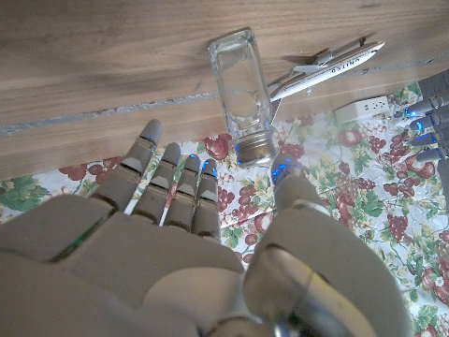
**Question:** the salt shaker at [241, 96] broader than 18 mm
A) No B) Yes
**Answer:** B

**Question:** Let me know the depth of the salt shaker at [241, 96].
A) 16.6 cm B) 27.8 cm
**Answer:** A

